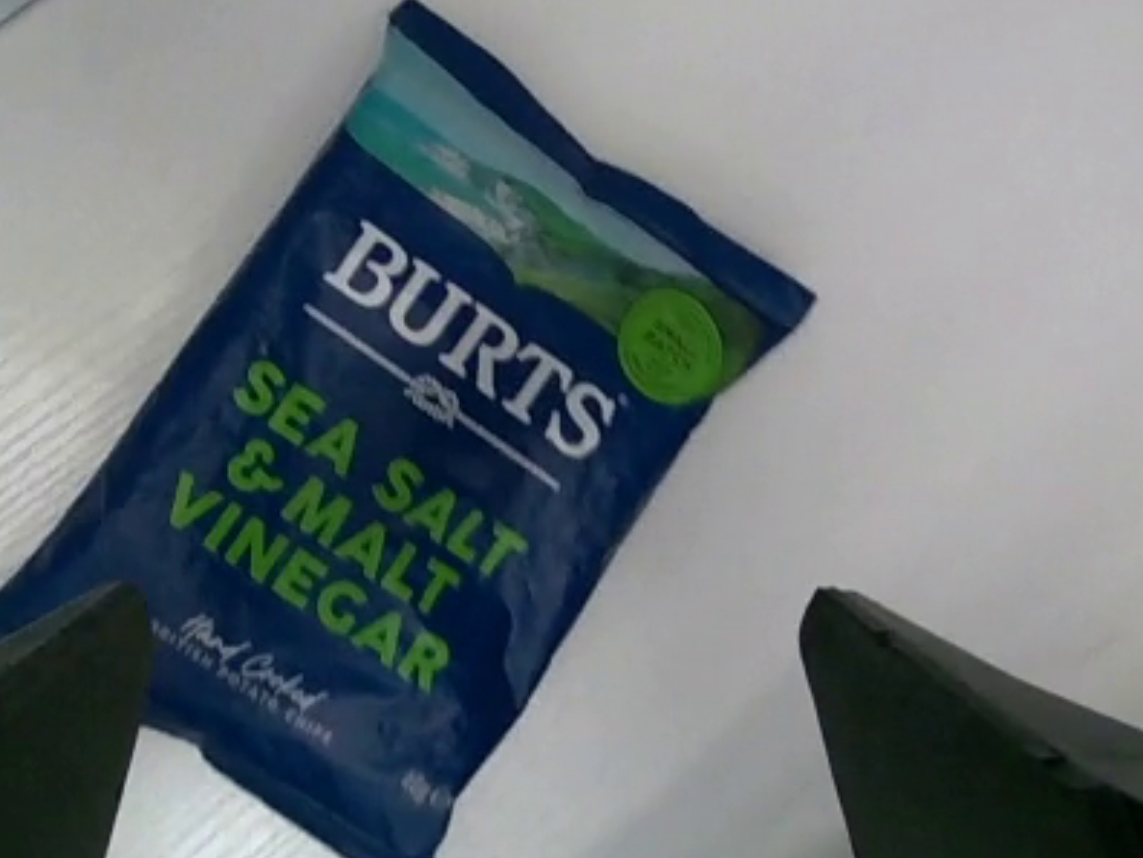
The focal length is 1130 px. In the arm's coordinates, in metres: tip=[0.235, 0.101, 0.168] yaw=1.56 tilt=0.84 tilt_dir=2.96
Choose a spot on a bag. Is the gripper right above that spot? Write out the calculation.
Bag: at (388, 469)
Where the gripper would land: (391, 526)
Error right in the picture ~ 0.000 m
Error up in the picture ~ 0.014 m
Picture right, in the arm's axes = (cos(yaw), sin(yaw)) = (cos(1.56), sin(1.56)) = (0.011, 1.000)
Picture up, in the arm's axes = (-sin(yaw), cos(yaw)) = (-1.000, 0.011)
Move = error right * picture right + error up * picture up = 0.000 * (0.011, 1.000) + 0.014 * (-1.000, 0.011) = (-0.014, 0.000) m
Goal = tip + move = (0.235, 0.101) + (-0.014, 0.000) = (0.221, 0.101) m
Length of the move = sqrt((-0.014)**2 + 0.000**2) = 0.014 m
Lined up (within 0.02 m)? 0.014 < 0.02, so yes
